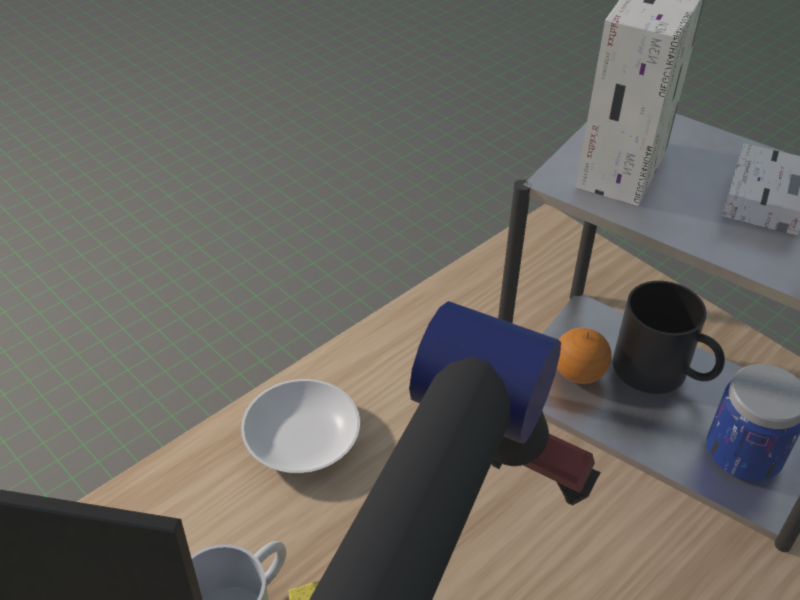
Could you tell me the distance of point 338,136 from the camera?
8.389 ft

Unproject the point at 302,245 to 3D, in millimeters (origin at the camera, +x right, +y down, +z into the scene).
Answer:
(-230, -128, 2234)

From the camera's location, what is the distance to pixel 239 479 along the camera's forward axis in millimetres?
1014

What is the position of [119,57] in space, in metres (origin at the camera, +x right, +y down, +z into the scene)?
(-0.839, -0.725, 2.837)

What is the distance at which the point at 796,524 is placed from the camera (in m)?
0.925

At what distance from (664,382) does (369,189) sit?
1415 mm

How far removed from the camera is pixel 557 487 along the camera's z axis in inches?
39.85

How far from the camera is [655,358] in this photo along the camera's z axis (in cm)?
105.4

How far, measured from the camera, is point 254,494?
1.001 m

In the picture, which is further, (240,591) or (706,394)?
(706,394)

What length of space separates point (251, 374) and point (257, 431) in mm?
910

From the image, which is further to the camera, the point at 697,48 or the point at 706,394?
the point at 697,48

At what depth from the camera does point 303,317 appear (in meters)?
2.064

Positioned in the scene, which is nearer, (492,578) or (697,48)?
(492,578)

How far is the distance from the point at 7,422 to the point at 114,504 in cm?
97.6

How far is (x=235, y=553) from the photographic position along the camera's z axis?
87.5 centimetres

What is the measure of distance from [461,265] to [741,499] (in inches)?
18.23
